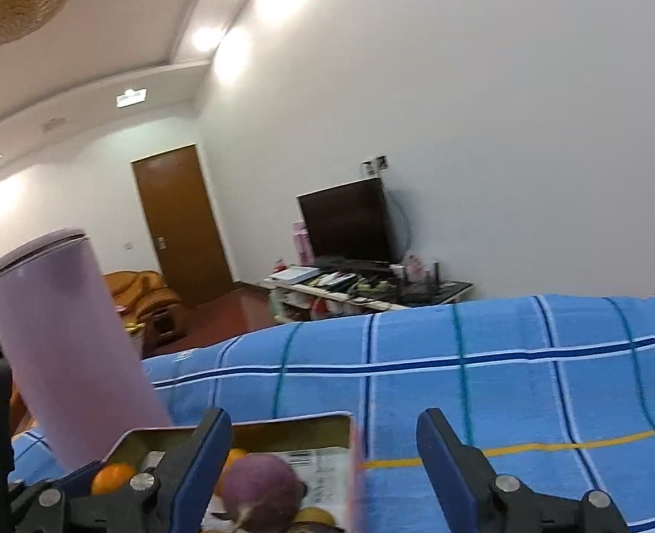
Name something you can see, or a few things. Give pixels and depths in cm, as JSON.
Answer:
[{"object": "blue cloth", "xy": [569, 414], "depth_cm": 18.6}]

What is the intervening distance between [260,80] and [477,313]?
9.211ft

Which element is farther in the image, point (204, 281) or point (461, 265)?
point (204, 281)

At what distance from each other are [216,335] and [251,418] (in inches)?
115.89

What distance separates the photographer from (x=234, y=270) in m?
4.422

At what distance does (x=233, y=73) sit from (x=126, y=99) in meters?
1.502

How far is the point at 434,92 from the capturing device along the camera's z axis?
1340 millimetres

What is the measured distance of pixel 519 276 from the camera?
1271 mm

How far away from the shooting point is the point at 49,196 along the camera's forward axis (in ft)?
10.164

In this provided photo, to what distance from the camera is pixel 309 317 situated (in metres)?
2.199

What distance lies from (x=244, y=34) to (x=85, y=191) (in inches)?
102.57

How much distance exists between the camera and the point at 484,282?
1.430 metres

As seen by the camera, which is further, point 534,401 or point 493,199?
point 493,199

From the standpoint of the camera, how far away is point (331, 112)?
194.9 centimetres

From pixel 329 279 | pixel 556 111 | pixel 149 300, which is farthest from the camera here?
pixel 149 300

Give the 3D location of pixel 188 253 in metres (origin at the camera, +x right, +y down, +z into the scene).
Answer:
(-1.751, -0.209, 4.097)

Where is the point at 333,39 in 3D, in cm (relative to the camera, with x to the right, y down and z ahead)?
(4.1, -135.7, 170.4)

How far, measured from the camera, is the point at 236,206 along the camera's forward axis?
12.106ft
